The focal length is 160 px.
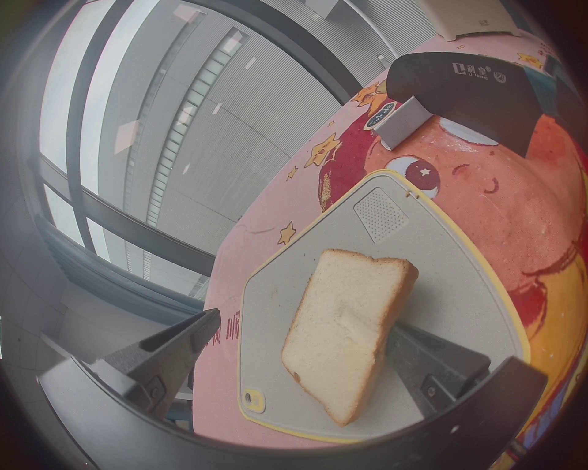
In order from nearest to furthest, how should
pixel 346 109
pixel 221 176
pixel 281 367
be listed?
pixel 281 367
pixel 346 109
pixel 221 176

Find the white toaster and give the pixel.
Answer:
[471, 15]

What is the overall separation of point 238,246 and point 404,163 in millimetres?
335

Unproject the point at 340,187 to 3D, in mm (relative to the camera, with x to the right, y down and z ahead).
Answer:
(52, -54, 171)

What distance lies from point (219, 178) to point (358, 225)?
860 millimetres

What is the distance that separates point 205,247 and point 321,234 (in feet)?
4.136

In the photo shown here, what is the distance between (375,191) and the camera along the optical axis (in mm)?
127

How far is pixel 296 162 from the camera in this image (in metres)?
0.310

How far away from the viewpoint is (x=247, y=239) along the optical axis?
1.047 feet

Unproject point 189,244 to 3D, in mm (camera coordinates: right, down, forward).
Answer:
(-839, 79, 1138)

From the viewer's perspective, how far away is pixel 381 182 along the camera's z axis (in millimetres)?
124

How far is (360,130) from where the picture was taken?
188 mm

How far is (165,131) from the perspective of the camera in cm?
55.6

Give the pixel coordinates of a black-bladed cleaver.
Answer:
(477,92)

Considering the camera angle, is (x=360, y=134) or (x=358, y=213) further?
(x=360, y=134)

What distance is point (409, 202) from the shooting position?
0.320ft

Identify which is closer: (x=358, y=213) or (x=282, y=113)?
(x=358, y=213)

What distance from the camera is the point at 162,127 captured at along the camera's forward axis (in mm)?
536

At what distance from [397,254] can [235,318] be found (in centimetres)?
23.4
